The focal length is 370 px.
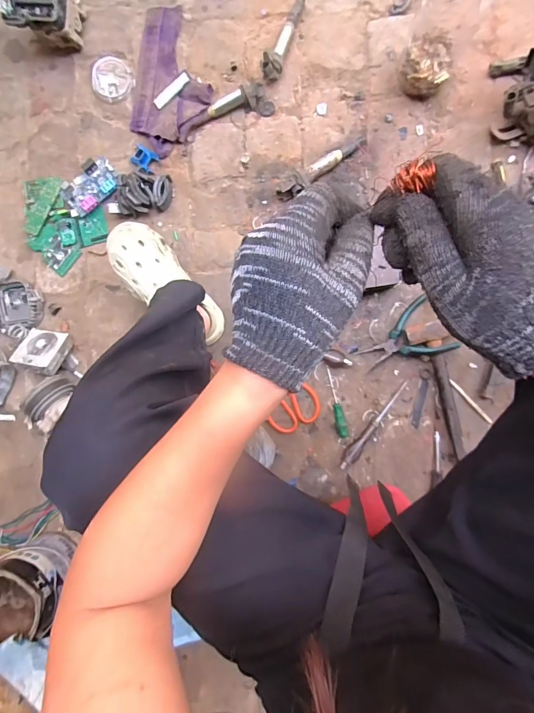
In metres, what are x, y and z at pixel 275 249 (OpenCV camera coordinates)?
(0.005, -0.060, 0.207)

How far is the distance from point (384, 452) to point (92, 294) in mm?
692

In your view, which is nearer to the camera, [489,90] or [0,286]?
[489,90]

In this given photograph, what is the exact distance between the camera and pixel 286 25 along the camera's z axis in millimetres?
701

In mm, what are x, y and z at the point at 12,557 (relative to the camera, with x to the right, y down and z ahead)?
(-515, 405, 752)

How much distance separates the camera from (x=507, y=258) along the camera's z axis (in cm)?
18.9

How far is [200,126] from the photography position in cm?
74.0

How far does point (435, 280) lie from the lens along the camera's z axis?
0.21 meters

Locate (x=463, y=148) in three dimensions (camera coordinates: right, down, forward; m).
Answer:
(0.371, -0.391, 0.701)

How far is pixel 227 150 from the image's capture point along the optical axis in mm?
745

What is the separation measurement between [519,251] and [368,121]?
25.70 inches

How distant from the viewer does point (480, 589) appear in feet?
1.29

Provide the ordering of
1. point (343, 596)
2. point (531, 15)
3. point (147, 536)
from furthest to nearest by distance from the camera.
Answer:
point (531, 15)
point (343, 596)
point (147, 536)

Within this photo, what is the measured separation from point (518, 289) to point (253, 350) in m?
0.15

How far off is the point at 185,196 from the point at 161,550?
68.9 cm

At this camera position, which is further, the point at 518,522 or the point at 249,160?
the point at 249,160

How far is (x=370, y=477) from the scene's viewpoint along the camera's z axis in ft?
2.50

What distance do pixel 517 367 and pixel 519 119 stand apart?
0.67m

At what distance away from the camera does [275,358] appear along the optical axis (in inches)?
8.71

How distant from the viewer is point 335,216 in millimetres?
222

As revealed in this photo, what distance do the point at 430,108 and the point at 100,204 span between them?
26.43 inches

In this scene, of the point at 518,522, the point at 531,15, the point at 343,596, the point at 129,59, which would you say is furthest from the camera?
the point at 129,59

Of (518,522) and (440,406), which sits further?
(440,406)
